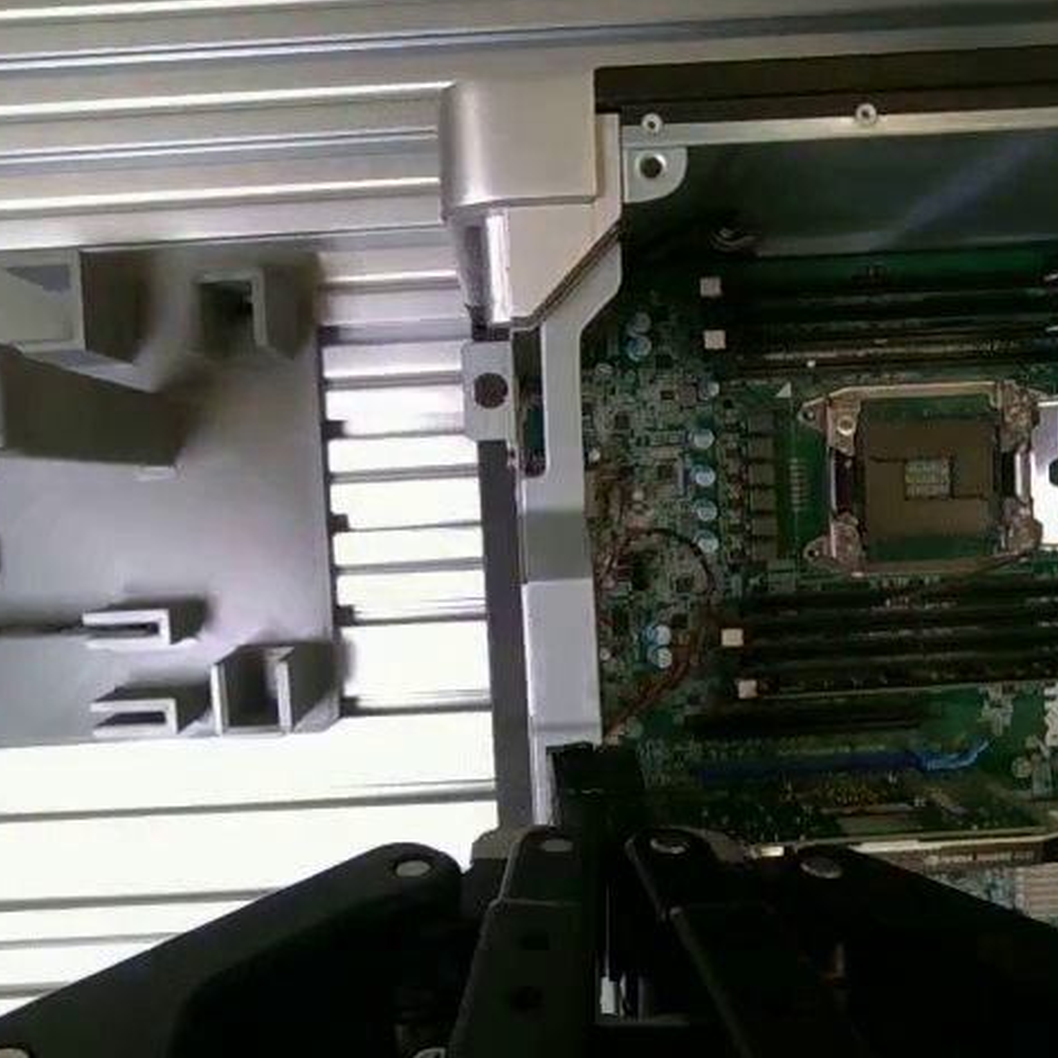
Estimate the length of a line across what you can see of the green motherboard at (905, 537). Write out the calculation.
Actual span ~ 22.4 cm
Edges: (905, 254), (905, 843)
Span in the image = 843 - 254 = 589 px
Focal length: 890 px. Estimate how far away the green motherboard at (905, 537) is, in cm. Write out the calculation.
Distance from the camera = focal length * actual span / span in the image = 890 * 22.4 / 589 = 33.8 cm
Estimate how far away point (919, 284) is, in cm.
35.2
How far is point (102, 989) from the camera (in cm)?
7.9
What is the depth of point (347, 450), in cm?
37.4
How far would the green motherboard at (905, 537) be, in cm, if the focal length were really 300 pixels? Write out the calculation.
Distance from the camera = focal length * actual span / span in the image = 300 * 22.4 / 589 = 11.4 cm
